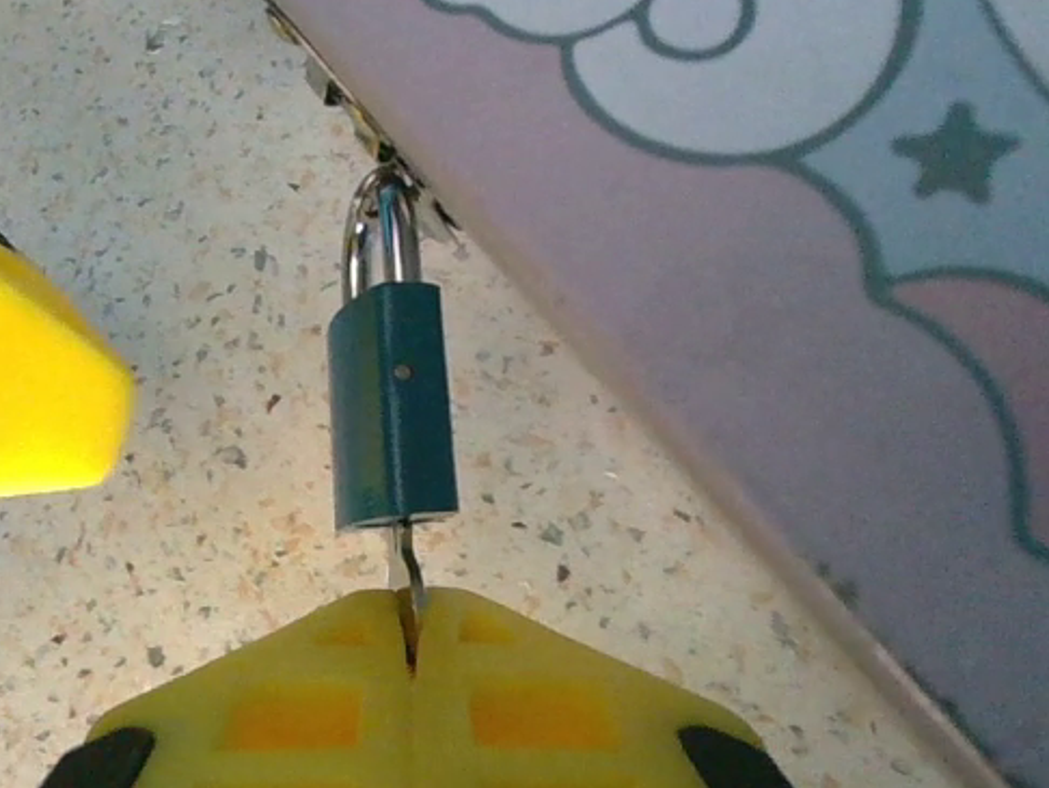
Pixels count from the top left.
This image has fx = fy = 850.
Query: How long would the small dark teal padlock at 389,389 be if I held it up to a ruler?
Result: 3.9 cm
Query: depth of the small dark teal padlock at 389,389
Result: 8.5 cm
